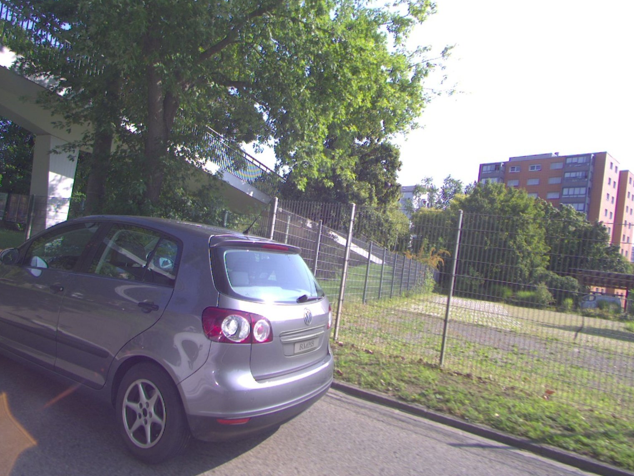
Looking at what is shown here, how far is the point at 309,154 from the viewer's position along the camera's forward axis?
28.3 ft

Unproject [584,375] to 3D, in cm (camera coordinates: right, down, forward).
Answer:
(467, 233, 746)

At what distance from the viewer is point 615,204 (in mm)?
81603

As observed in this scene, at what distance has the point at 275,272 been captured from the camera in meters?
3.35

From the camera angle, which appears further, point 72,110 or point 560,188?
point 560,188

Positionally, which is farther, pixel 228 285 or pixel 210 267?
pixel 210 267

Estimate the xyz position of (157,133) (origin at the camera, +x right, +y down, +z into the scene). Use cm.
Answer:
(-331, -206, 837)

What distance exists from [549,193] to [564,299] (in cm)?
4827

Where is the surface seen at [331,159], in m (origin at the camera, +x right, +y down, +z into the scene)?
(0.33, -1.77, 9.73)

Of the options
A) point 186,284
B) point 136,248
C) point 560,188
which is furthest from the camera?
point 560,188

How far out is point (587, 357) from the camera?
1026 cm

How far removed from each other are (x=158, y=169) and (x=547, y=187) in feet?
277

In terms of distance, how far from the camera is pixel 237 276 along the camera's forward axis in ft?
8.25

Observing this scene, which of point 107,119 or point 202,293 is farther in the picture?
point 107,119

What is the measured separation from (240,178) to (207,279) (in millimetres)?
15125

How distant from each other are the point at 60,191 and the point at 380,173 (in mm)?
12789

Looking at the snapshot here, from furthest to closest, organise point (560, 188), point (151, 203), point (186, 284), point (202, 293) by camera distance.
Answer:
point (560, 188)
point (151, 203)
point (202, 293)
point (186, 284)

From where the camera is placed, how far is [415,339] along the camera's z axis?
8.81 meters

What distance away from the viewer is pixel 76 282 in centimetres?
307

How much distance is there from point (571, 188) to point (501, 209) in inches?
1632

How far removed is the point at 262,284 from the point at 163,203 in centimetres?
758

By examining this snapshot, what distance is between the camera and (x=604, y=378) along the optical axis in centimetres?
753

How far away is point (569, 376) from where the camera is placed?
716 cm
